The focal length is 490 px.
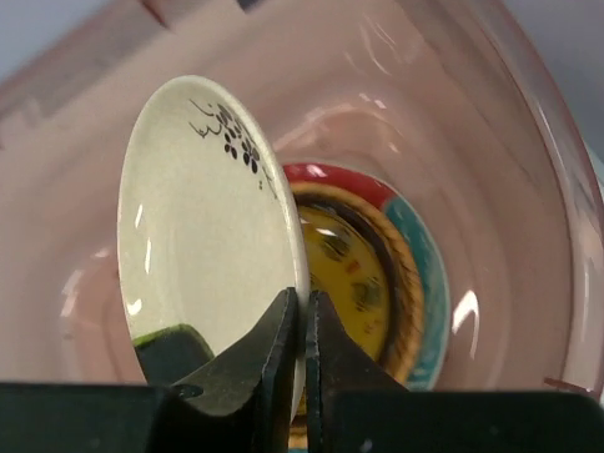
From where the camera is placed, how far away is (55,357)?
0.428 metres

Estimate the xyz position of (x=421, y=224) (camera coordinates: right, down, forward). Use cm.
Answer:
(7.9, -0.1, 32.2)

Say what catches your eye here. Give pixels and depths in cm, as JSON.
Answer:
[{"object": "plastic bin", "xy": [512, 192], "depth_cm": 32.9}, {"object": "patterned yellow plate", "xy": [356, 281], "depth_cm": 31.7}, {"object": "cream plate", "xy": [206, 219], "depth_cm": 22.3}]

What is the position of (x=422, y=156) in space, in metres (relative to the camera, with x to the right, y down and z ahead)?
(0.089, -0.051, 0.361)

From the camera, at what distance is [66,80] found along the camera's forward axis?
0.321 m

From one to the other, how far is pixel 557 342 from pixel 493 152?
0.192 metres

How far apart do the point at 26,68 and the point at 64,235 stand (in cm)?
20.4

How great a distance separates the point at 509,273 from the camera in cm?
31.8

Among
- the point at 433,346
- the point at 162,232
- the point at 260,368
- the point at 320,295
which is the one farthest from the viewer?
the point at 433,346

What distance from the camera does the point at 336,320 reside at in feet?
0.390

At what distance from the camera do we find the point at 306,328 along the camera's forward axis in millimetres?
111

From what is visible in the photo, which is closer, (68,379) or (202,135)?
(202,135)

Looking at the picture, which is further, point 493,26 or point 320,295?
point 493,26

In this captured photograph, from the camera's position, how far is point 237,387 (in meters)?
0.078

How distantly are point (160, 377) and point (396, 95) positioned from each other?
26.9cm

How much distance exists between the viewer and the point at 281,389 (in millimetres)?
76

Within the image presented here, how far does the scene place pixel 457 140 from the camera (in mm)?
354

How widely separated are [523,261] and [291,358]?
10.57 inches
